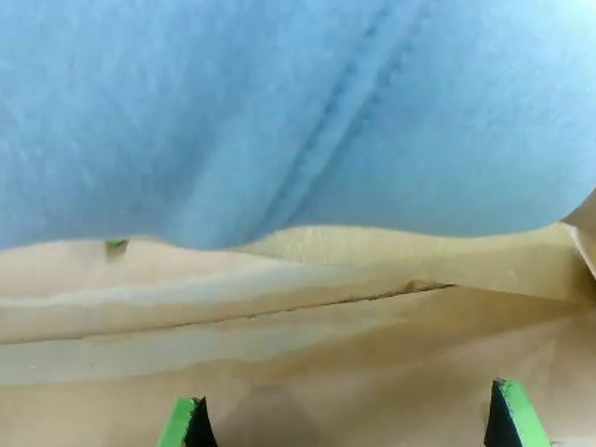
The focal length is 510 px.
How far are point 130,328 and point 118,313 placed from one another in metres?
0.011

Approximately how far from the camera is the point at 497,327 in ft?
0.550

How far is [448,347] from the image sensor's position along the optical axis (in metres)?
0.163

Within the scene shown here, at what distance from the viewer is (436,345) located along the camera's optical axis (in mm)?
164

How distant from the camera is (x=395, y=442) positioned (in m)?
0.140

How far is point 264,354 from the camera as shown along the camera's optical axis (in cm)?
17.9

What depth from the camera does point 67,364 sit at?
181 mm

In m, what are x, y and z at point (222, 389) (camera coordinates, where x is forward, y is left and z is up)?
(0.165, 0.025, -0.056)

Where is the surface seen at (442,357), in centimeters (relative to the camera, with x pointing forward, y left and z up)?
(16.1, -4.8, -4.4)

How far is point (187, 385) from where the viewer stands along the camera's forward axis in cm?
17.2

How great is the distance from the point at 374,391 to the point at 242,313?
0.209 ft

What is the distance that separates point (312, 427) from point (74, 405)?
8.9cm

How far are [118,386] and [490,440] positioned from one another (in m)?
0.128

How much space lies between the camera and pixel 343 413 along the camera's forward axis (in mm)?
149

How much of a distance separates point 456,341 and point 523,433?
0.189 feet

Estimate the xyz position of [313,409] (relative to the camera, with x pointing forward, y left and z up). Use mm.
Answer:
(151, -5, -57)

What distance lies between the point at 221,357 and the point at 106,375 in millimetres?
44

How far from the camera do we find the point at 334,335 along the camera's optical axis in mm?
183
